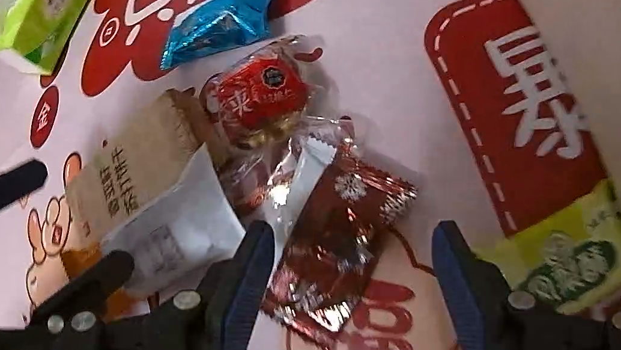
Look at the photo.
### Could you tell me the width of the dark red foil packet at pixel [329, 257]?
About 3.6 centimetres.

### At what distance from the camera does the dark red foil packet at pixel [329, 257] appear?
About 14.2 centimetres.

